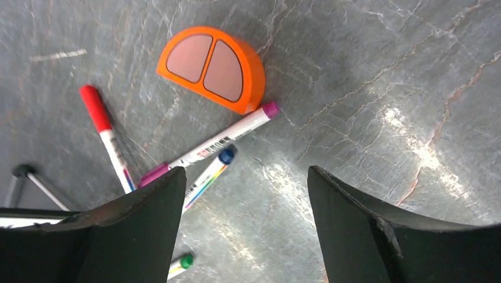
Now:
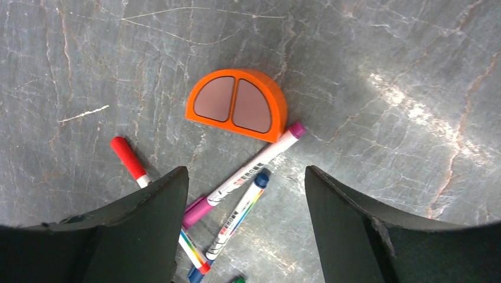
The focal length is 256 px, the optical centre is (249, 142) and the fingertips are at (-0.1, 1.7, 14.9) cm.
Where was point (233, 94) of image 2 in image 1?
[208, 55]
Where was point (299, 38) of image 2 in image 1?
[290, 13]
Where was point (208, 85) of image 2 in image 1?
[185, 41]
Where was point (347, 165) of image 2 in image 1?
[314, 156]
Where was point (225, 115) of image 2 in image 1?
[197, 76]
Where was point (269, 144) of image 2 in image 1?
[240, 118]
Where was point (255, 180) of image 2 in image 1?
[220, 154]
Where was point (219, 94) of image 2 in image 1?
[194, 51]
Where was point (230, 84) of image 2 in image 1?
[207, 43]
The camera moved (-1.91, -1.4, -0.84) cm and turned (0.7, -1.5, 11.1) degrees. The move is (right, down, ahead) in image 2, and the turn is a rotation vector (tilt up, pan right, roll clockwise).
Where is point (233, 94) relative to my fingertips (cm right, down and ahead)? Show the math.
Same point in image 1: (208, 55)
Lens distortion: small
Corrected for the turn = (208, 55) rotated by (-0.7, 1.5, -11.1) degrees = (199, 68)
Shift in x = 199 - 233 = -34 px
Pixels from centre = 199 - 249 = -50 px
Depth = (focal length × move right - pixels from centre × move ahead) / shift = (256 × (-1.91) - (-50) × (-0.84)) / (-34) = (-488.96 - 42) / (-34) = -530.96 / (-34) = 15.6 cm
Right of the camera = (x - centre x) × depth / focal length = (233 - 249) × 15.6 / 256 = -1.0 cm
Down from the camera = (y - centre y) × depth / focal length = (94 - 142) × 15.6 / 256 = -2.9 cm
Offset = (right, down, depth) - fingertips = (-1.0, -2.9, 15.6) - (-0.1, 1.7, 14.9) = (-0.9, -4.6, 0.7) cm
Between the fingers? no
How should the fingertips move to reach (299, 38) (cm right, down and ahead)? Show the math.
Same point in image 1: (290, 13)
Lens distortion: small
Corrected for the turn = (290, 13) rotated by (-0.7, 1.5, -11.1) degrees = (271, 10)
Shift in x = 271 - 299 = -28 px
Pixels from centre = 271 - 249 = 22 px
Depth = (focal length × move right - pixels from centre × move ahead) / shift = (256 × (-1.91) - 22 × (-0.84)) / (-28) = (-488.96 - (-18.48)) / (-28) = -470.48 / (-28) = 16.8 cm
Right of the camera = (x - centre x) × depth / focal length = (299 - 249) × 16.8 / 256 = 3.3 cm
Down from the camera = (y - centre y) × depth / focal length = (38 - 142) × 16.8 / 256 = -6.8 cm
Offset = (right, down, depth) - fingertips = (3.3, -6.8, 16.8) - (-0.1, 1.7, 14.9) = (3.4, -8.5, 1.9) cm
Between the fingers? no
